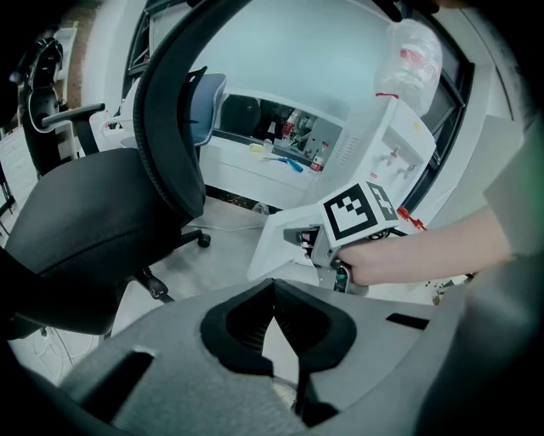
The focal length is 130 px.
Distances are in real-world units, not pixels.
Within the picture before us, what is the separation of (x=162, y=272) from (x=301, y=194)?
88.2 centimetres

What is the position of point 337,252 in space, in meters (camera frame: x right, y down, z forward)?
(0.084, 0.046, 0.149)

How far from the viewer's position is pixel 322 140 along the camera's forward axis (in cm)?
108.4

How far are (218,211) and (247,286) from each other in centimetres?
83.2

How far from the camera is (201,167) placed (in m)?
0.801

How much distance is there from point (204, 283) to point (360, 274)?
1.861 feet

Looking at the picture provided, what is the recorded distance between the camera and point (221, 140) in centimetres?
85.9

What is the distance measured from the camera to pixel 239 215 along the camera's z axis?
2.888 feet

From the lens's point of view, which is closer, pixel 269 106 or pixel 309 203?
pixel 309 203

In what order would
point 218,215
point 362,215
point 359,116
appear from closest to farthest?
point 362,215 → point 359,116 → point 218,215

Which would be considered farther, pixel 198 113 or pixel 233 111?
pixel 233 111

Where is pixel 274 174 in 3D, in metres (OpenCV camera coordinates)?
(0.016, -0.265, 0.791)

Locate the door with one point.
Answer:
(276, 255)

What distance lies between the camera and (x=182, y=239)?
483 mm

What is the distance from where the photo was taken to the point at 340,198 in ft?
0.478

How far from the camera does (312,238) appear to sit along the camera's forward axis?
0.629 ft

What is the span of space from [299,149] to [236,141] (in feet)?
2.062

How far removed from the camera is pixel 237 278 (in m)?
0.547
